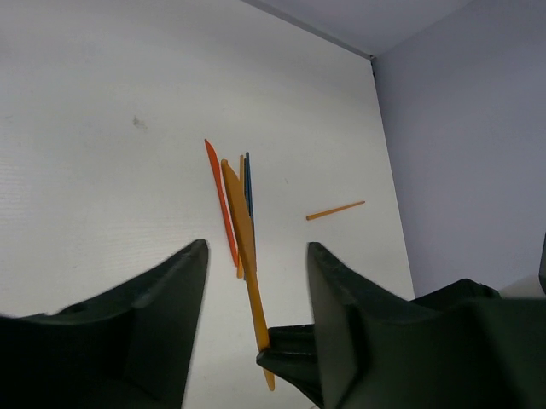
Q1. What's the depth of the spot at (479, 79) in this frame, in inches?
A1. 28.2 inches.

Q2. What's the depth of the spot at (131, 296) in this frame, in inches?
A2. 3.3 inches.

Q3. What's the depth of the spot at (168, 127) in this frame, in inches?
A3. 17.6 inches.

